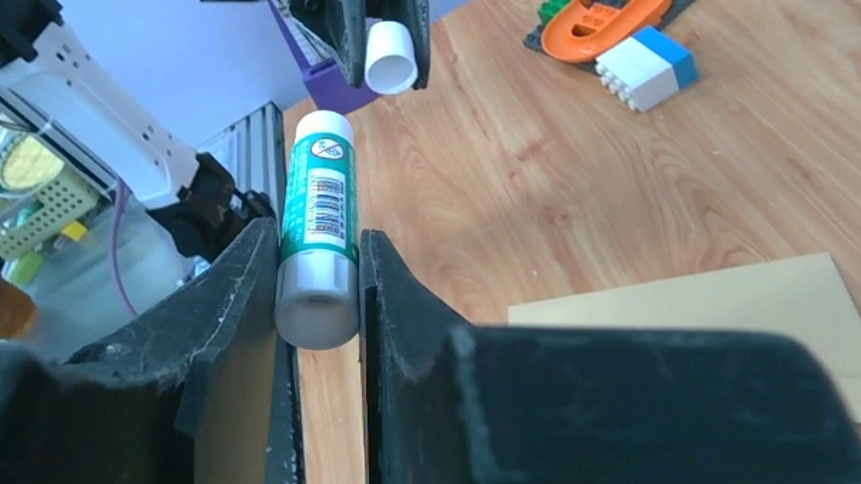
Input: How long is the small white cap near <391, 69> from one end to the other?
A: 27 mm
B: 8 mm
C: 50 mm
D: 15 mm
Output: A: 27 mm
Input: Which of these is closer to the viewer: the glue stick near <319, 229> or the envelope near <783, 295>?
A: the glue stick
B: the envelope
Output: A: the glue stick
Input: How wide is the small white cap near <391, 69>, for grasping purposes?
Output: 17 mm
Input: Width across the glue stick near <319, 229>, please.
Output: 18 mm
